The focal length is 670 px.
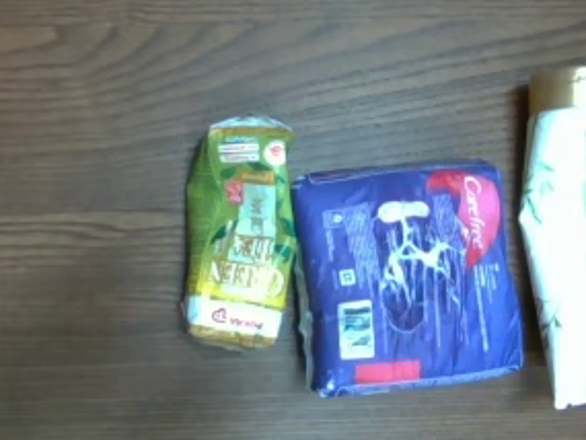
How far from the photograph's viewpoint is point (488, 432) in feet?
1.453

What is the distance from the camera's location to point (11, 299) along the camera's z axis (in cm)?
41.0

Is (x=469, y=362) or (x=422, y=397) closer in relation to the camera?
(x=469, y=362)

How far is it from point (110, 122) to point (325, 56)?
0.149m

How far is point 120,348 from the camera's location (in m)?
0.417

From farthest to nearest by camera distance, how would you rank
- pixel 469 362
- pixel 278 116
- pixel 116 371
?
pixel 278 116, pixel 116 371, pixel 469 362

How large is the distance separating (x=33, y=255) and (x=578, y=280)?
1.116 feet

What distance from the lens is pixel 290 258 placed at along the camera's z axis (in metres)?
0.394

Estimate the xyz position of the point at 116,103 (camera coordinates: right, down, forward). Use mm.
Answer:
(-116, -75, 430)

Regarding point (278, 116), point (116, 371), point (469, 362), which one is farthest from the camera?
point (278, 116)

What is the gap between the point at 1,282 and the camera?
1.347 ft

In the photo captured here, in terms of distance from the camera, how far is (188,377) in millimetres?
421

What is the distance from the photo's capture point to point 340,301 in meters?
0.379

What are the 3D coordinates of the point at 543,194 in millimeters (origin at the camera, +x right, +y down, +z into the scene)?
(156, -16, 433)

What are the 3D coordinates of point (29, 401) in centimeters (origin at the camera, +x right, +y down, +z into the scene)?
(-16.7, 11.5, 40.6)

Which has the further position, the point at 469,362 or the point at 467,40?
the point at 467,40

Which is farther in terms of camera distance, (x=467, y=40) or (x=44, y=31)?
(x=467, y=40)

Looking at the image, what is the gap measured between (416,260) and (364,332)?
5.0 cm

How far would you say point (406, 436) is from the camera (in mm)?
436

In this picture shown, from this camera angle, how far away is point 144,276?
0.423m

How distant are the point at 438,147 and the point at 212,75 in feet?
0.515

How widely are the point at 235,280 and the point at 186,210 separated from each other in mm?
68

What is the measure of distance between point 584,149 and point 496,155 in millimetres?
57
